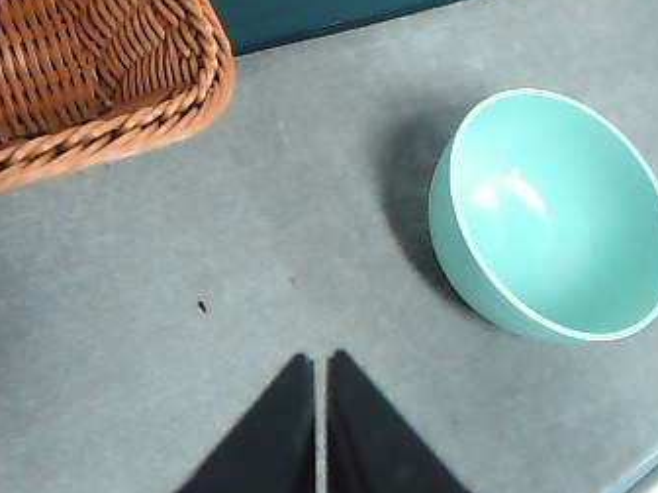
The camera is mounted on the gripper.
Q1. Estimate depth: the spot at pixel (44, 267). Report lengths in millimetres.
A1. 348 mm

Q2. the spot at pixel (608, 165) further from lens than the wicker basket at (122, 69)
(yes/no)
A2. yes

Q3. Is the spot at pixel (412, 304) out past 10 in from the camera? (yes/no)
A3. yes

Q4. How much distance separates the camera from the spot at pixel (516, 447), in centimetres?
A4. 41.0 cm

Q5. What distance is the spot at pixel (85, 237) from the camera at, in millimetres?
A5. 359 mm

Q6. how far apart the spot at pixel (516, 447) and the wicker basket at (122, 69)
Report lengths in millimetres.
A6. 240 mm

